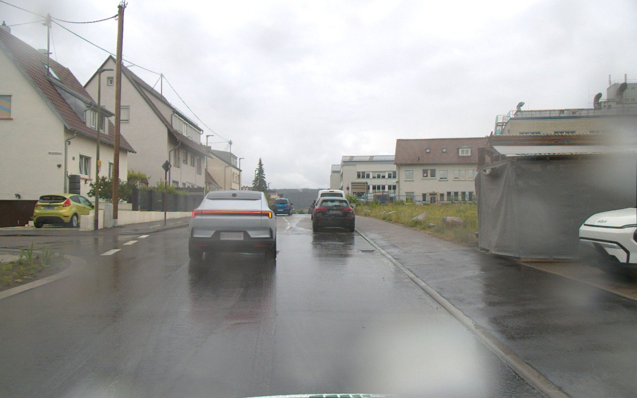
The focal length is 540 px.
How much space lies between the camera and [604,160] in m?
10.6

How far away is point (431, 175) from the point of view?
78.1 meters

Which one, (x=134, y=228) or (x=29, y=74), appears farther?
(x=29, y=74)

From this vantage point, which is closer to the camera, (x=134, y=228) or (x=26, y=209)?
(x=134, y=228)

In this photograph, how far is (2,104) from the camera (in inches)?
1086

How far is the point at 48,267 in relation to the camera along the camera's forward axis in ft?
34.6

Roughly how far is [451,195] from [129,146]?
51.5 m

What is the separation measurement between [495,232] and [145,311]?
8331 mm

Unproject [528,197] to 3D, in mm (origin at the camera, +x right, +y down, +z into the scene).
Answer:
(4164, 43, 10892)

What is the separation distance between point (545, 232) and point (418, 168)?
68.3 m

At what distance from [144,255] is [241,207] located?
3.32 meters

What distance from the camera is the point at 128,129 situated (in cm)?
4554

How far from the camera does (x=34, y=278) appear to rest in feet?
30.5

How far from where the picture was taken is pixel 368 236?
19538 millimetres

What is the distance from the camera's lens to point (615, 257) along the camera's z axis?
800cm

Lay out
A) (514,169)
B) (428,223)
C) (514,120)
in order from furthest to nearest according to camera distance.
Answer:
(514,120), (428,223), (514,169)

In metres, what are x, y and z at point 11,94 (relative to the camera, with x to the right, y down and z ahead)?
(-16.05, -4.95, 27.50)

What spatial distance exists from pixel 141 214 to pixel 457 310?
23107 millimetres

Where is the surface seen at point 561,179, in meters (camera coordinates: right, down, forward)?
(4.78, -0.31, 10.77)

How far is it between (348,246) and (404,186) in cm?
5738

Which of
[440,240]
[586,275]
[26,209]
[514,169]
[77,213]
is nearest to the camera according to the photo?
[586,275]

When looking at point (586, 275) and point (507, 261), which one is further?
point (507, 261)

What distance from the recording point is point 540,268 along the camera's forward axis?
33.0 ft
